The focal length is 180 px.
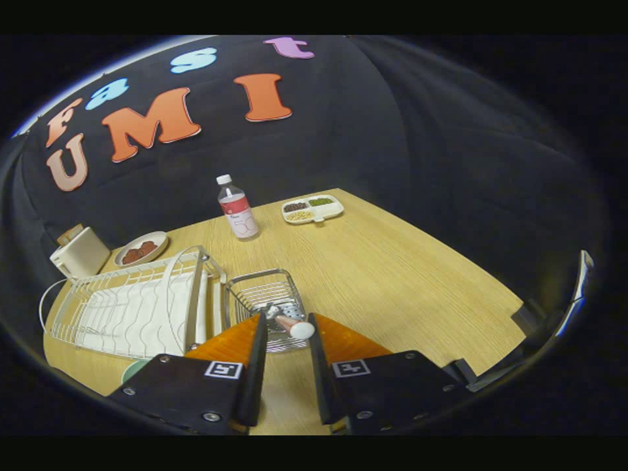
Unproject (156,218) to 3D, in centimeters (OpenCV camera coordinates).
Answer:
(-55.1, -5.9, 46.5)

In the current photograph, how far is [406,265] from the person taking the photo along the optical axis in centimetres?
30.6

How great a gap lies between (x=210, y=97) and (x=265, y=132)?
0.726 feet

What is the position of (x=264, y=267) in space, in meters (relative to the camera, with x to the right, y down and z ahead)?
(-0.093, 0.062, 0.334)

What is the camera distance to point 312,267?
33.0 cm

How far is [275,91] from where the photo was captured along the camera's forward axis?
1.469ft

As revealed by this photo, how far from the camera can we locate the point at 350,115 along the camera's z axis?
58.3cm

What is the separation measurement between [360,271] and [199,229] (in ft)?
1.519

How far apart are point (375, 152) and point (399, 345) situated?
0.704 m

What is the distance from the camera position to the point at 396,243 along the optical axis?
0.363 metres

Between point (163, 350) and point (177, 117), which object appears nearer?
point (163, 350)

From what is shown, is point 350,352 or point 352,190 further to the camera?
point 352,190

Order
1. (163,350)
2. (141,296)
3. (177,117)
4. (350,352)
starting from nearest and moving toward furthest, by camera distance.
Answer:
(350,352) → (163,350) → (141,296) → (177,117)

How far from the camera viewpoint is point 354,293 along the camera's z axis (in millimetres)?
274

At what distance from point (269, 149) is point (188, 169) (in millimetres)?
282

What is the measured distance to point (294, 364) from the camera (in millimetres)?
185

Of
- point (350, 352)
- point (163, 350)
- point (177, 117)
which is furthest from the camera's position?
point (177, 117)

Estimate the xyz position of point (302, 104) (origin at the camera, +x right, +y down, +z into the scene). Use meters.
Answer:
(-0.013, -0.444, 0.507)

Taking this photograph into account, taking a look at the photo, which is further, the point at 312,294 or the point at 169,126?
the point at 169,126

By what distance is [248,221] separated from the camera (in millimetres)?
392

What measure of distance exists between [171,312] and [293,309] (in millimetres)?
215

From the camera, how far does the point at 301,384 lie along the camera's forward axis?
16.3cm

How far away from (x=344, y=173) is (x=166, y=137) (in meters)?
0.667
